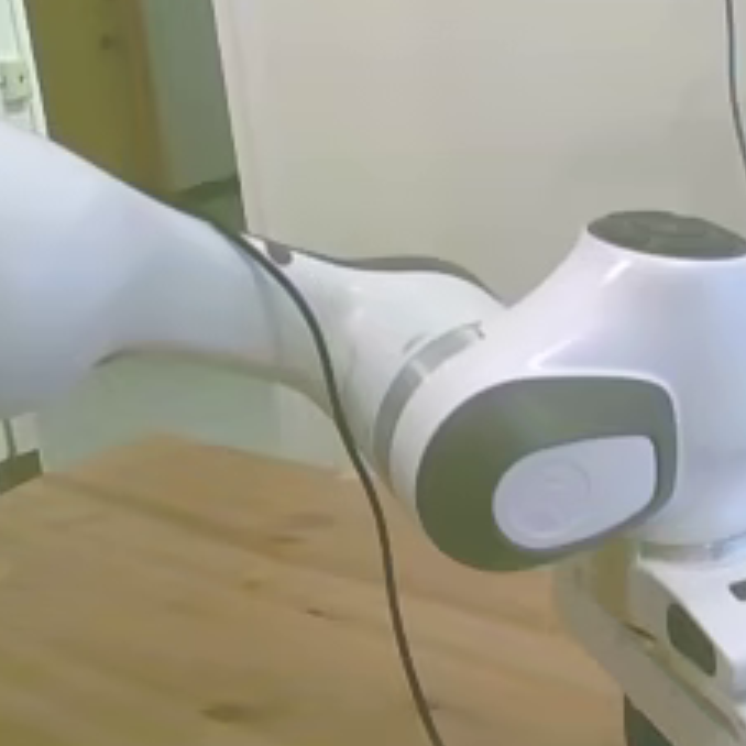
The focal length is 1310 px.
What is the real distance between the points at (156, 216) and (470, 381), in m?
0.14
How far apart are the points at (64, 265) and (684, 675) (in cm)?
34.8
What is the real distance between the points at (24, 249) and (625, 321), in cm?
23.8
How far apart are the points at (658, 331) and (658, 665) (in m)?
0.18
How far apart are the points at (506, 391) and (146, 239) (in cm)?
15.1
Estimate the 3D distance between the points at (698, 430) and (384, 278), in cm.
15.5
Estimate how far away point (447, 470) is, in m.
0.50
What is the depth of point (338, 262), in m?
0.61
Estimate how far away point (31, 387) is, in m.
0.44
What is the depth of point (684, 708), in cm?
59.2
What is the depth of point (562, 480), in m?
0.51
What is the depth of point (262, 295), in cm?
57.6
